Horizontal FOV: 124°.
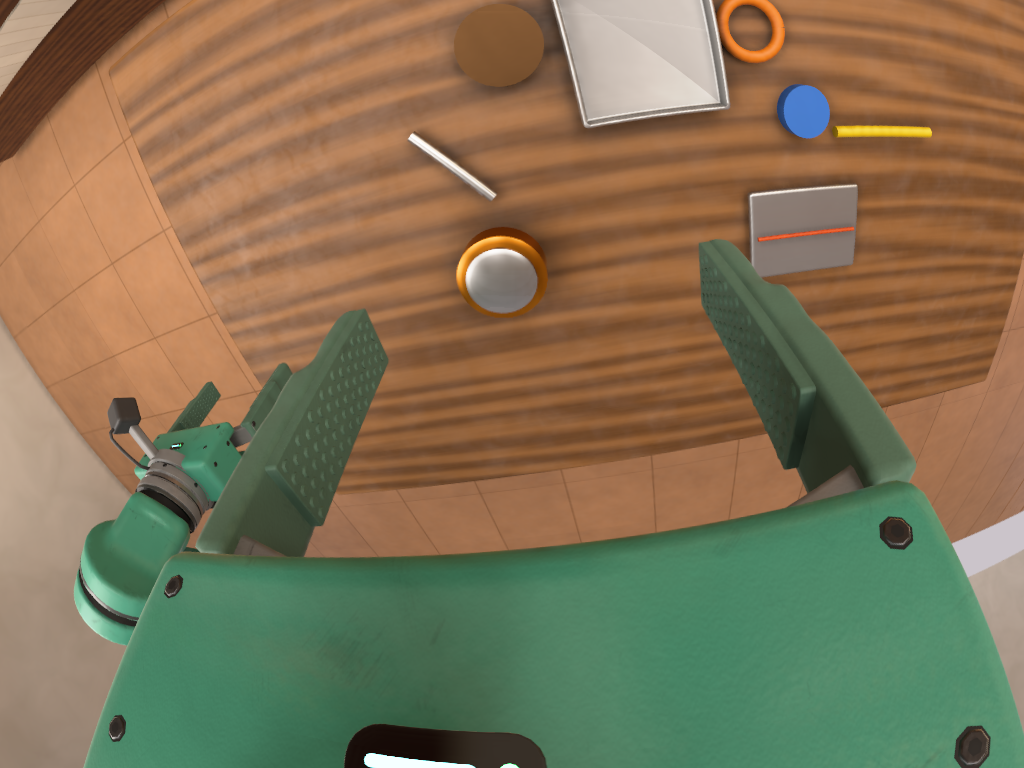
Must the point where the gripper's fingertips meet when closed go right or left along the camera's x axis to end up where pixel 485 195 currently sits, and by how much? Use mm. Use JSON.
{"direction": "left", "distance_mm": 39}

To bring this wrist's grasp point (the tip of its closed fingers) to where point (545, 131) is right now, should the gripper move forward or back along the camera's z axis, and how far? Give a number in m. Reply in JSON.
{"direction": "forward", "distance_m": 0.371}

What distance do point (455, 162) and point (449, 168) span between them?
1.0 cm

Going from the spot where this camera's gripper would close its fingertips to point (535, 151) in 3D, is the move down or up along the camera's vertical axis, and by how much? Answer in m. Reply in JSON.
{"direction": "up", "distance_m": 0.259}

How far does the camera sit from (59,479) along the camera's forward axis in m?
1.99

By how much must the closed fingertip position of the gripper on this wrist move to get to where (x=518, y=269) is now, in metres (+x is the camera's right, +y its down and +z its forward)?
(0.002, -0.116, 0.427)

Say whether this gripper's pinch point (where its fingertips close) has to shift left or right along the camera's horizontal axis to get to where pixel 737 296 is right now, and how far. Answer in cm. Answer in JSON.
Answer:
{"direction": "right", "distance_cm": 4.7}

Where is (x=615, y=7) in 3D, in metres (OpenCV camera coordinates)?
(0.116, -0.423, 0.408)

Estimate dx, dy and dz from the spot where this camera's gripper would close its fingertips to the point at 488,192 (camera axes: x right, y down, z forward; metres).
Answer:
(-0.035, -0.211, 0.408)

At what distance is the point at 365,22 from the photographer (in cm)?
43.0

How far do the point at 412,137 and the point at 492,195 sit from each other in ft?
0.40

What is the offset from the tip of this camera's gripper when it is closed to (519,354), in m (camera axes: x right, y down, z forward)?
(0.005, -0.020, 0.575)

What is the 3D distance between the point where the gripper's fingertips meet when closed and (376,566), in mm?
105

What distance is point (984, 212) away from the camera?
0.48 metres

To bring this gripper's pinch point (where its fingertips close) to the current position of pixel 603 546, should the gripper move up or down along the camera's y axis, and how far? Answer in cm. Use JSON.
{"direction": "down", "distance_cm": 4.2}

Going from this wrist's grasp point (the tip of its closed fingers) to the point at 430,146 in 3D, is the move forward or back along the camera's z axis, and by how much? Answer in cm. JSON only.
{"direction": "forward", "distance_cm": 37.5}

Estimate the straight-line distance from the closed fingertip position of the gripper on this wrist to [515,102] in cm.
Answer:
46.6

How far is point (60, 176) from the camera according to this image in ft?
3.97

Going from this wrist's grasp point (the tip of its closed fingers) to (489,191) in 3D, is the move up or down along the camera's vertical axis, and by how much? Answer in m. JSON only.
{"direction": "up", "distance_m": 0.213}
